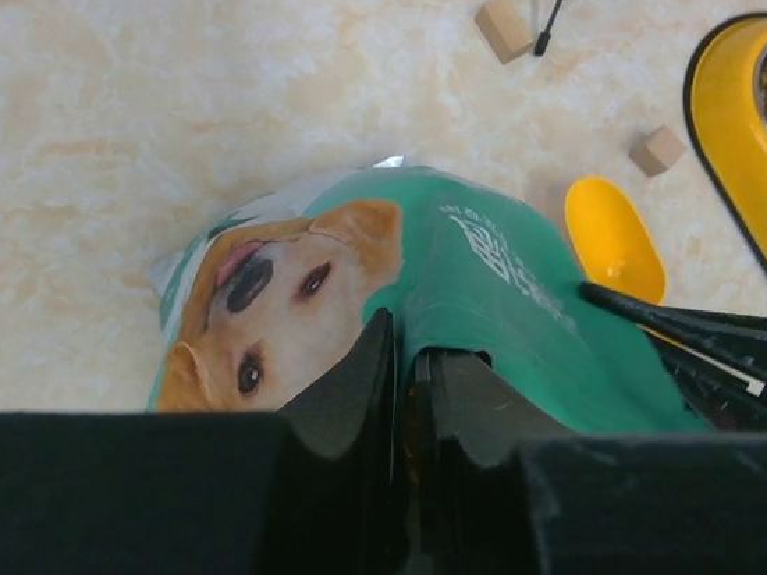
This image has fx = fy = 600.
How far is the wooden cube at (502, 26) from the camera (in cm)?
53.1
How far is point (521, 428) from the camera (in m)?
0.08
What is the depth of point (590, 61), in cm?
56.2
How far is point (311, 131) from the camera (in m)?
0.51
